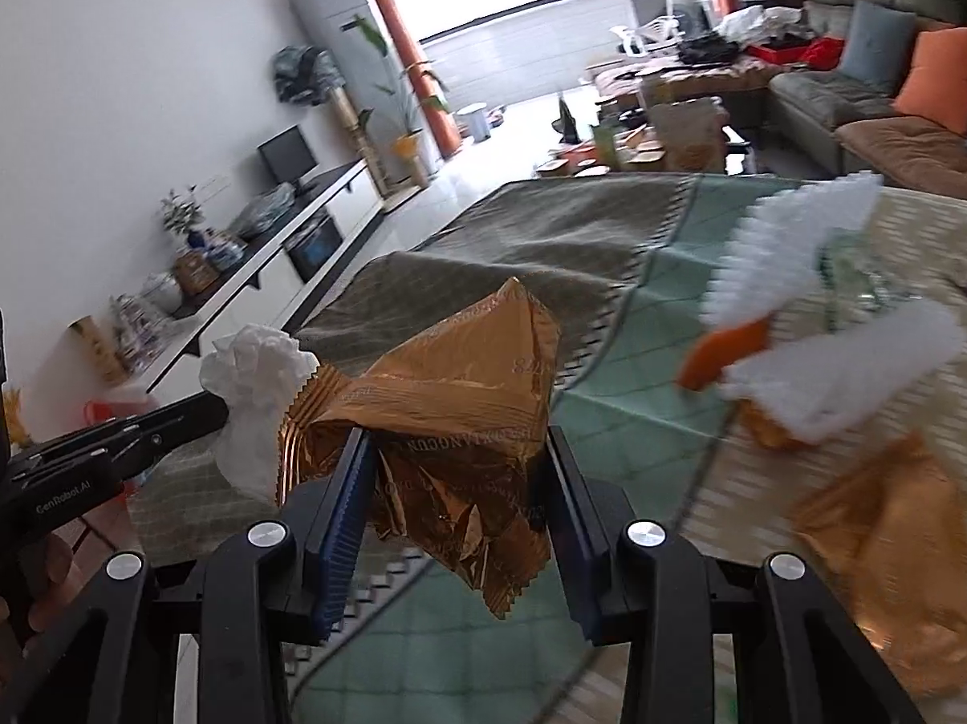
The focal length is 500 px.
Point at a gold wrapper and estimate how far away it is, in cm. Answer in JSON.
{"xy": [453, 406], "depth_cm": 11.0}
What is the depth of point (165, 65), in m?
1.984
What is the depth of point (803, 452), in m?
0.156
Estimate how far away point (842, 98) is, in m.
1.207
